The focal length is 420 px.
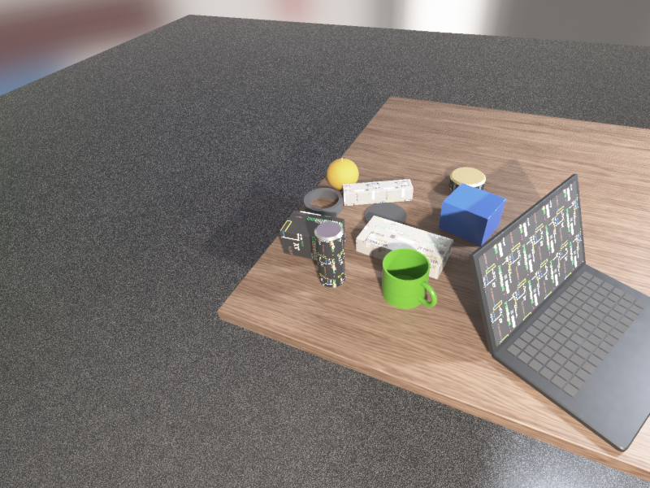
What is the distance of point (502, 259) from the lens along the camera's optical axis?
662 millimetres

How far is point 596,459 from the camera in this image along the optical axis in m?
0.594

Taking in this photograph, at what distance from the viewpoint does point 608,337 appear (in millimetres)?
701

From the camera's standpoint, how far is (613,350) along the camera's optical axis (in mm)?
683

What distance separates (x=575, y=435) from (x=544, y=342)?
0.148 meters

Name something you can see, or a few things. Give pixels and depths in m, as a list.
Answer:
- can (466, 178): 1.025 m
- coaster (386, 212): 0.995 m

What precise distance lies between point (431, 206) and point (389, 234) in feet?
0.607

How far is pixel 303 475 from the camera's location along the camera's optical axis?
1.391 m

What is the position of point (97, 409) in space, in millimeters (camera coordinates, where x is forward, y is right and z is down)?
(1608, -876, 635)

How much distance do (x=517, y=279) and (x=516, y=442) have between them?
1.013m

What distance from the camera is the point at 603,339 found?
69.9 centimetres

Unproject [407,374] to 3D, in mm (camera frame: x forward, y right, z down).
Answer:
(686, 135, 214)

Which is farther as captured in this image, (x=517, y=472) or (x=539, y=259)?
(x=517, y=472)

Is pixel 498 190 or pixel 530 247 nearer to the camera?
pixel 530 247

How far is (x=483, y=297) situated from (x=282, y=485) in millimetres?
1083

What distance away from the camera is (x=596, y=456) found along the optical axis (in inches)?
23.25

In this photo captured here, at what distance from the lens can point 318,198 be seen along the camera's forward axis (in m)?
1.057

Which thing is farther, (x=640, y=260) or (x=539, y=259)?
(x=640, y=260)
